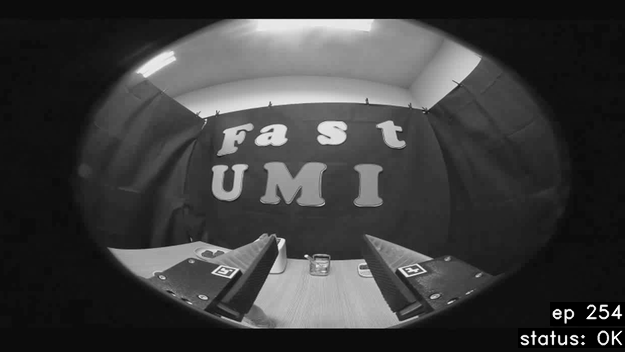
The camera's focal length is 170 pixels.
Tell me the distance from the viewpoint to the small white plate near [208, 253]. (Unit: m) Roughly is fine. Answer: 0.66 m
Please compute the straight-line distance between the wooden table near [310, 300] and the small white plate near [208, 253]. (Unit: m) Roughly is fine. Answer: 0.62 m
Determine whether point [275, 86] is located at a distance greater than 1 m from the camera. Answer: yes
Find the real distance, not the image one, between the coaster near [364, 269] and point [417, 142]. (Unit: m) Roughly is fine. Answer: 0.94 m
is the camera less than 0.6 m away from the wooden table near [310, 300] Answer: yes
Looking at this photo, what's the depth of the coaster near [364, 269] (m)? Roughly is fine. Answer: 0.61 m
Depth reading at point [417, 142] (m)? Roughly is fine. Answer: 0.93 m
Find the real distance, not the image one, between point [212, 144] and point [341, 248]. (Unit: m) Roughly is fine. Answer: 1.19 m
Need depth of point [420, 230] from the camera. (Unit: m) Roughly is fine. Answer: 0.79 m
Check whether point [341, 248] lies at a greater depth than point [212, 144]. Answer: no
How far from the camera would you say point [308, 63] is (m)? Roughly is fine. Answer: 1.59 m
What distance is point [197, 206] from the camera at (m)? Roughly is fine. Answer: 0.94 m
